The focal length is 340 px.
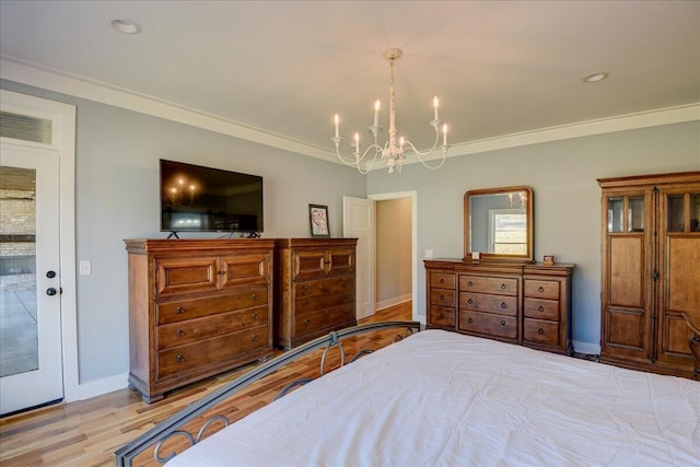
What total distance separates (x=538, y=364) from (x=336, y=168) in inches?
162

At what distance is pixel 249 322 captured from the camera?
11.3ft

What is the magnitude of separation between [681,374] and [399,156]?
325 cm

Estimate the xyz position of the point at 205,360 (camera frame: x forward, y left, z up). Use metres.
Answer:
(3.06, 1.31, -1.14)

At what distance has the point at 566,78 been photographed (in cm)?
275

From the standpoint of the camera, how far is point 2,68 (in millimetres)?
2469

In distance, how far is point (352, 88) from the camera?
2906 millimetres

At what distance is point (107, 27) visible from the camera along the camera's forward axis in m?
2.08

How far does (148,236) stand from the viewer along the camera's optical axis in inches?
127

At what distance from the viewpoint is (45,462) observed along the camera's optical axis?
205 cm

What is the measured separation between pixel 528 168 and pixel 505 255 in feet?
3.69

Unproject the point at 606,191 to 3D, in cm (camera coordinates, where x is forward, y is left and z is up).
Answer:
(340, -256, 42)

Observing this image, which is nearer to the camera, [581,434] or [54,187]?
[581,434]

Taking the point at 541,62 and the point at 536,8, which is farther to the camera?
the point at 541,62

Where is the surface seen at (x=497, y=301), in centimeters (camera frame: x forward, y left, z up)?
(396, -171, -79)

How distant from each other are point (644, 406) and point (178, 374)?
308 centimetres

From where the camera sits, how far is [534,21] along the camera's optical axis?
6.61ft

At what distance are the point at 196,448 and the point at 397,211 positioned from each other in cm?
592

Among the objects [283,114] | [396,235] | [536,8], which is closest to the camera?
[536,8]

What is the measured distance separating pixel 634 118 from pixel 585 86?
1.23m

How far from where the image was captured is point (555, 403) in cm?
133

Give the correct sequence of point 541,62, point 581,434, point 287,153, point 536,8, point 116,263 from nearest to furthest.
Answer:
point 581,434, point 536,8, point 541,62, point 116,263, point 287,153

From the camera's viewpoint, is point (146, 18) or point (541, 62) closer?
point (146, 18)
